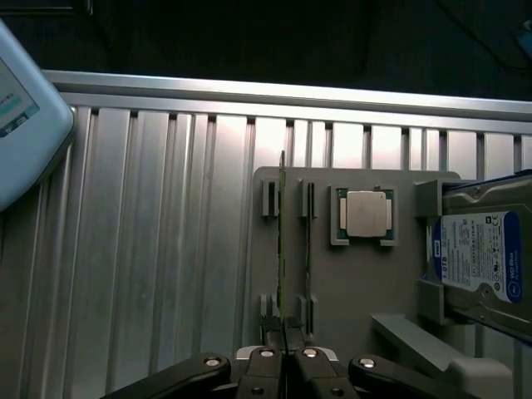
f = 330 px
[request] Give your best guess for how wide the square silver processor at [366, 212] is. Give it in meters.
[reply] 0.037
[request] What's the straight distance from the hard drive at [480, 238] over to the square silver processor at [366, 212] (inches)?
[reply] 3.7
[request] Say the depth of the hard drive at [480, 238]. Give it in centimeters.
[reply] 23.7
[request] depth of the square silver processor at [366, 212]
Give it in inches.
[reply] 12.1
